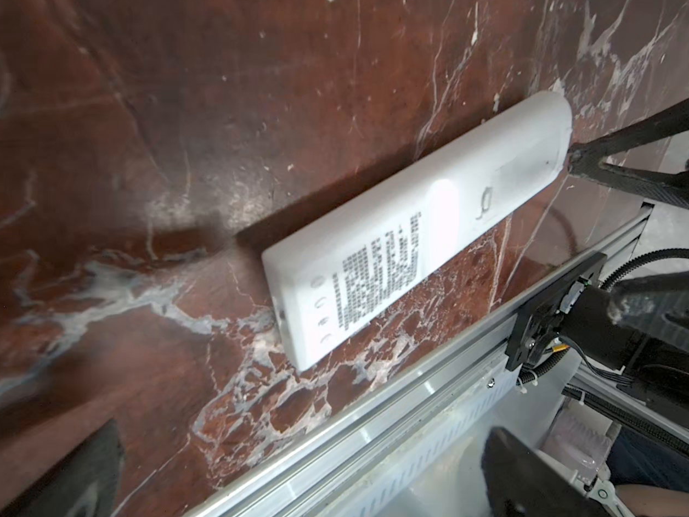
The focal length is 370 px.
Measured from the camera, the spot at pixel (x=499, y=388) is 15.8 inches away.
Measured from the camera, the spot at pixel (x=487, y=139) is 6.8 inches away.
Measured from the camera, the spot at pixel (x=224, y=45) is 3.5 inches away.
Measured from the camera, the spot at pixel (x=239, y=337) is 5.2 inches away.
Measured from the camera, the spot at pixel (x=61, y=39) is 2.6 inches away.
